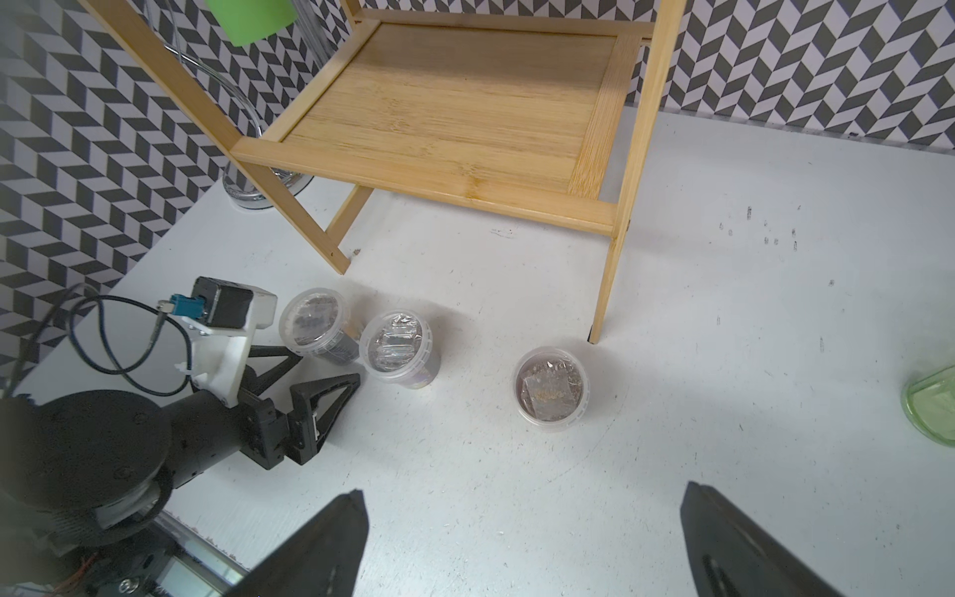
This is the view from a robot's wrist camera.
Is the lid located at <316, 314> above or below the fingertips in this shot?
Above.
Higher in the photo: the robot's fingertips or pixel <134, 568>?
The robot's fingertips.
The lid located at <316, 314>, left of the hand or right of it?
Left.
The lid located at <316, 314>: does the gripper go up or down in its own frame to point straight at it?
Down.
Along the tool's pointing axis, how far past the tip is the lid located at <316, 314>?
About 0.239 meters.
